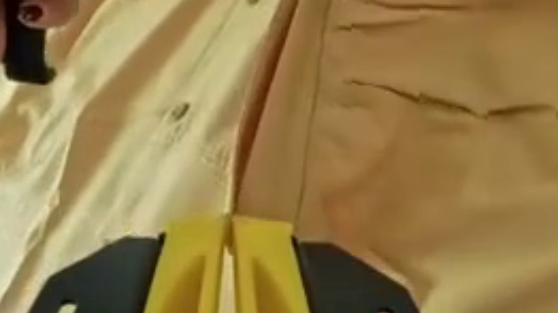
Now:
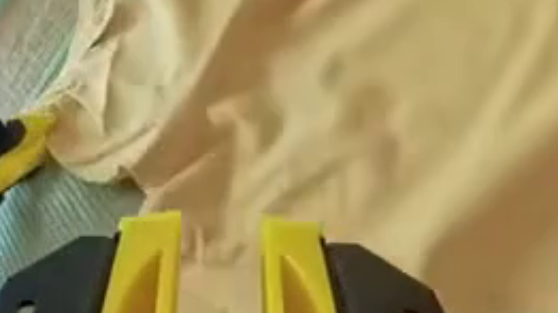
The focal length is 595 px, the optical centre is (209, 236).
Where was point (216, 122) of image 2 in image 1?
[24, 116]
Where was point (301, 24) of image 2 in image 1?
[72, 54]
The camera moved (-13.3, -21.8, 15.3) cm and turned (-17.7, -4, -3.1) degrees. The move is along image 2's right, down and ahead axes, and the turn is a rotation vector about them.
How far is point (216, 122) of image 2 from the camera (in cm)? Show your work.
In image 1: (24, 116)
Lens distortion: too large to triangulate
Depth ≈ 34.1 cm
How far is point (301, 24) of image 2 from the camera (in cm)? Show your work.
In image 1: (72, 54)
Lens distortion: too large to triangulate
Depth ≈ 32.0 cm
